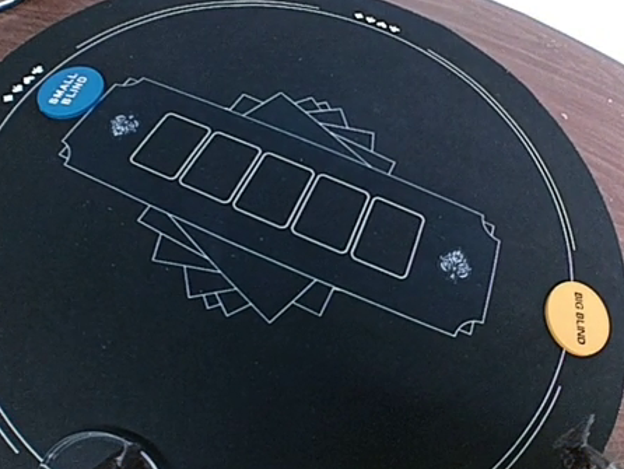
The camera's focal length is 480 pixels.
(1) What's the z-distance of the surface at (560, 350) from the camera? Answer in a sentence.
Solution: The depth of the surface at (560, 350) is 24.5 cm.
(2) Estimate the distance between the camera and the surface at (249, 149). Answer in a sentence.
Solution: In this image, the depth of the surface at (249, 149) is roughly 28.5 cm.
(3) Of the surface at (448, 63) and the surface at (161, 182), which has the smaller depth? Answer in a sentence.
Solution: In the comparison between the surface at (448, 63) and the surface at (161, 182), the closer to the camera is the surface at (161, 182).
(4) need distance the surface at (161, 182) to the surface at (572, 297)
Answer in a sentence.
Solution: The distance separating the surface at (161, 182) and the surface at (572, 297) is roughly 25.8 cm.
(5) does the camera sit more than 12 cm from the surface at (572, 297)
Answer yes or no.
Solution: yes
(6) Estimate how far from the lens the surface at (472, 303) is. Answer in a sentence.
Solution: The range from the camera to the surface at (472, 303) is 25.3 cm.
